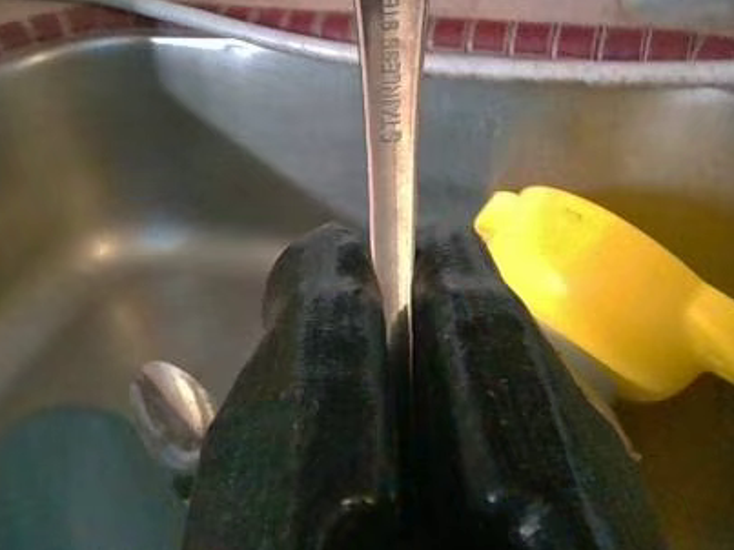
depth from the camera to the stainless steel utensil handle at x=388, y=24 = 9.4 centimeters
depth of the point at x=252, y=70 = 36.7 centimeters
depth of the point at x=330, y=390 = 6.3 centimeters
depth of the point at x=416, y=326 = 8.3 centimeters
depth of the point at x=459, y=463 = 6.2 centimeters
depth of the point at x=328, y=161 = 38.6 centimeters
